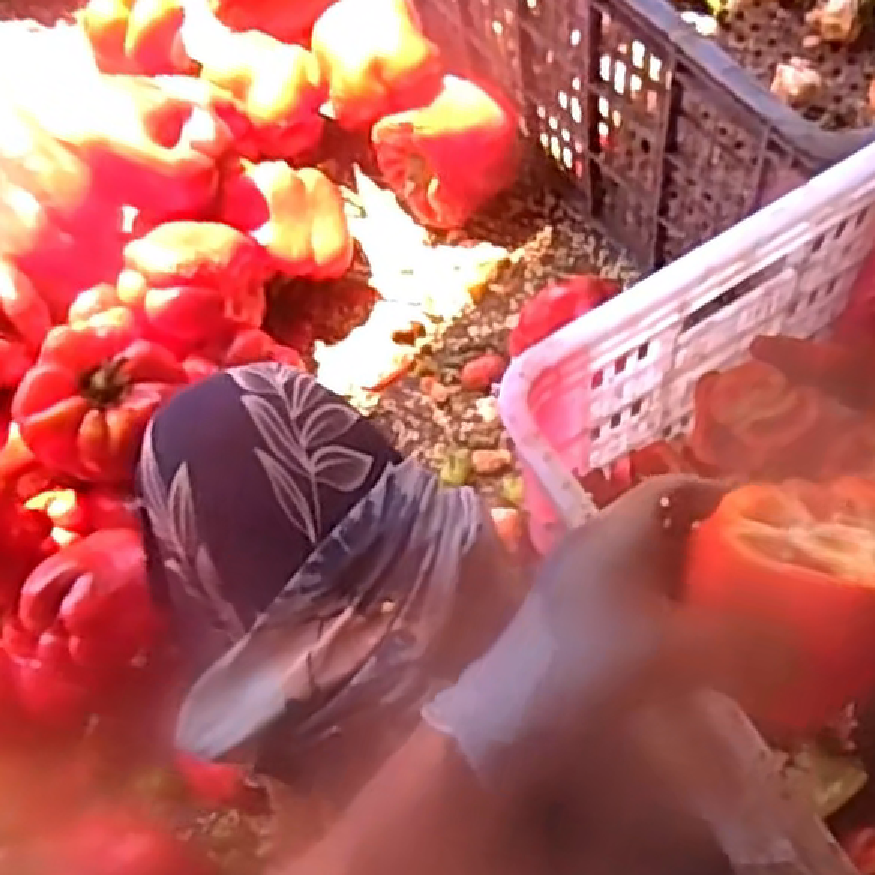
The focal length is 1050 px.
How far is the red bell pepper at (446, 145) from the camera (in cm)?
90.3
